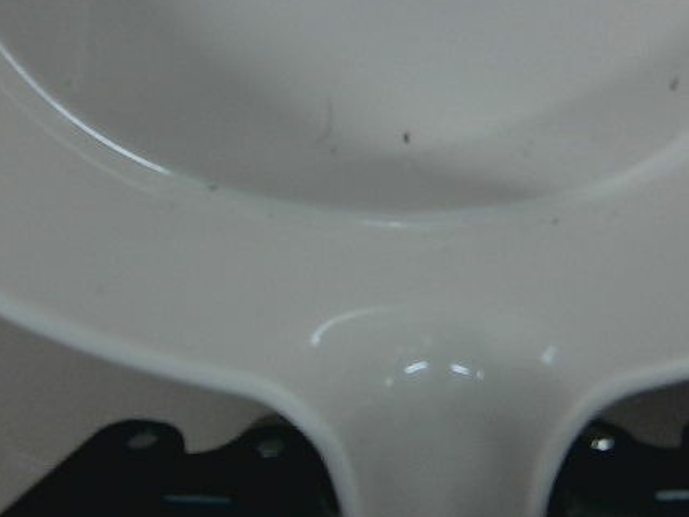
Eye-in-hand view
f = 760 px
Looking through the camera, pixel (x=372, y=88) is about 153mm away.
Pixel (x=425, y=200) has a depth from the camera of 157mm.
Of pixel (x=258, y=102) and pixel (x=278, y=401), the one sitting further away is pixel (x=258, y=102).
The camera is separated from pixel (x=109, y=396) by 180mm.
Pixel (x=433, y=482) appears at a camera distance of 117mm.
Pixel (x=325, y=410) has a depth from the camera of 121mm.
